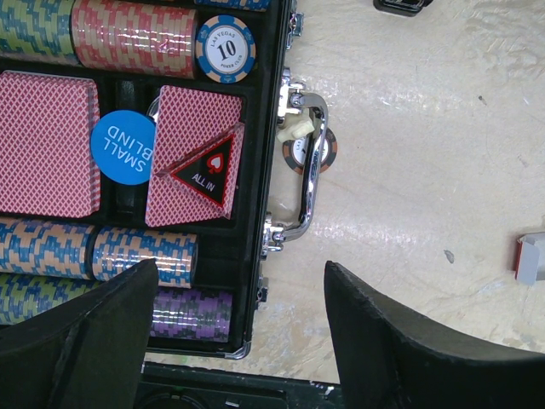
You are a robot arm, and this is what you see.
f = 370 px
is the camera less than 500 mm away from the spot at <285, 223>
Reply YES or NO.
YES

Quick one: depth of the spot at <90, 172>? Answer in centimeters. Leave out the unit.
24.5

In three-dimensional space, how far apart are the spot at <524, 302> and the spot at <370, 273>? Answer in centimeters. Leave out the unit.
14.4

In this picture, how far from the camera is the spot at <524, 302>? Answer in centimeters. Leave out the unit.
32.5

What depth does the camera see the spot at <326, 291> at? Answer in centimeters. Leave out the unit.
14.2

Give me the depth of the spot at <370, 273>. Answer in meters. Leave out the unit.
0.308

